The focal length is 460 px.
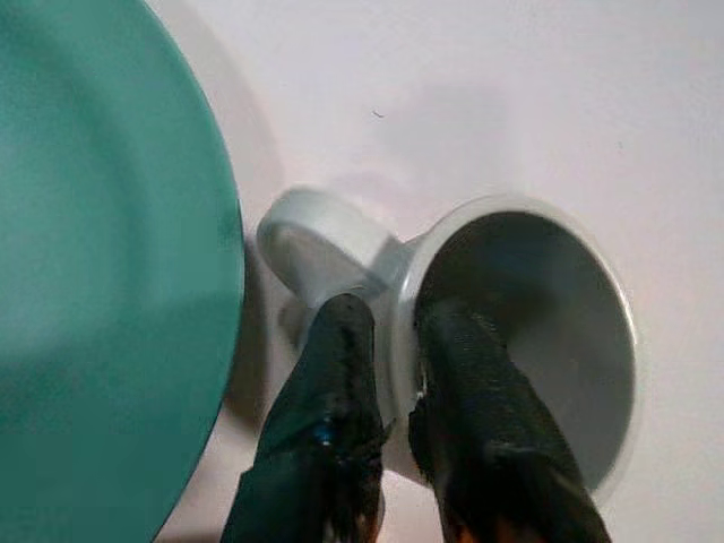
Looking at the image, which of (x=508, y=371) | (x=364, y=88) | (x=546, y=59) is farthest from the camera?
(x=546, y=59)

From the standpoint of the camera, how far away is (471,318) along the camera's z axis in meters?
0.086

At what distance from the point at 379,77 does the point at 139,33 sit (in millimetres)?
99

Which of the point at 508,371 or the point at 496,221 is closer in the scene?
the point at 508,371

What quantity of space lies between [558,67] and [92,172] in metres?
0.231

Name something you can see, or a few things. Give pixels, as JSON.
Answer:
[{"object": "grey mug", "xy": [532, 329]}]

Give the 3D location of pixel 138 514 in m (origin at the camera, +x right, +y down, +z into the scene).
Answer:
(-0.055, 0.060, 0.112)

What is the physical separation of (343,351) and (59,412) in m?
0.093

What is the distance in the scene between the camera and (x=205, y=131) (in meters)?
0.132

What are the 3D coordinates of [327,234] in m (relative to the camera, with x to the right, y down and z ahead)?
(-0.009, -0.008, 0.111)

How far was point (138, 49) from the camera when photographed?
12.9cm

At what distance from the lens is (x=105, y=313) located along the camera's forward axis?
0.129m

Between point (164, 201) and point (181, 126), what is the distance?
2.2 centimetres

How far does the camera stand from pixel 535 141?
23.1 cm

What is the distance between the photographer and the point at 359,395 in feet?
0.223

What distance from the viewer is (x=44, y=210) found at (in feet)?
0.426

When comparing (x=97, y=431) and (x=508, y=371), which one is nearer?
(x=508, y=371)

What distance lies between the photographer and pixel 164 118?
131 mm
